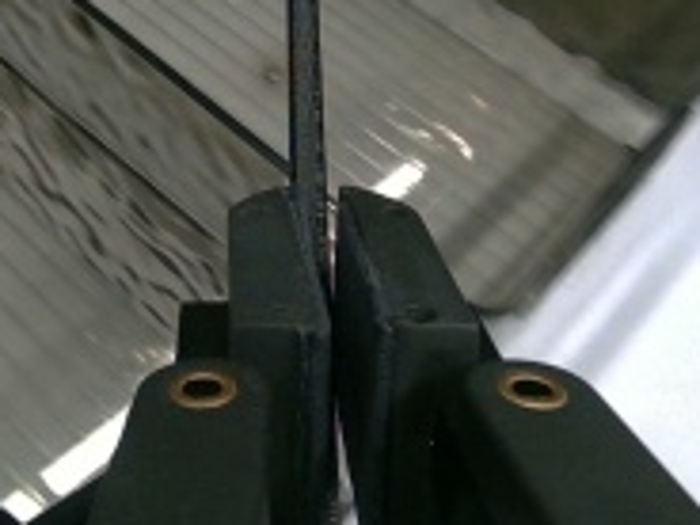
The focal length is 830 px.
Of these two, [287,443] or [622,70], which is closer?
[287,443]

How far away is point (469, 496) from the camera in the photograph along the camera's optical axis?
2.99 inches

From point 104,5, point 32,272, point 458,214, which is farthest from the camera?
point 104,5

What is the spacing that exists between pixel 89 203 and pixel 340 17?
0.521 ft

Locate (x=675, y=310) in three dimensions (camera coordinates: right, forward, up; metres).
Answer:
(0.107, 0.294, -0.015)

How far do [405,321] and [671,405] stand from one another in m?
0.221

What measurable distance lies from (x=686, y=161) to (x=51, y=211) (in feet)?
0.773

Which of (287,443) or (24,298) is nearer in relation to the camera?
(287,443)

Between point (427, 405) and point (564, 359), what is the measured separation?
206 mm

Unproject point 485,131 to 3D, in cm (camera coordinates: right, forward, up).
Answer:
(5.0, 32.1, 5.0)

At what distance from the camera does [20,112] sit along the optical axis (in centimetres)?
22.0

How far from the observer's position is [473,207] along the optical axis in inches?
11.90

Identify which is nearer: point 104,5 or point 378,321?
point 378,321

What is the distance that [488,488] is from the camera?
0.227 feet

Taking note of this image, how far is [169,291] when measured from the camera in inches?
8.97

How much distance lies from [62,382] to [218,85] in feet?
0.429

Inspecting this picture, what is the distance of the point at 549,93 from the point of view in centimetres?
33.7

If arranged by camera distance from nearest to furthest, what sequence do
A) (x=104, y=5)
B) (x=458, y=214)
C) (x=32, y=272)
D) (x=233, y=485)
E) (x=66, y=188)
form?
1. (x=233, y=485)
2. (x=66, y=188)
3. (x=32, y=272)
4. (x=458, y=214)
5. (x=104, y=5)

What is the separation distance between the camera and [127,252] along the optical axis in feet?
0.764

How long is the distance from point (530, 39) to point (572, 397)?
0.949 feet

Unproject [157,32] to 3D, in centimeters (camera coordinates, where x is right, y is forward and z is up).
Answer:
(-7.8, 32.2, 9.3)

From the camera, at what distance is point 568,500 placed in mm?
62

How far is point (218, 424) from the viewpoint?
6.6 cm
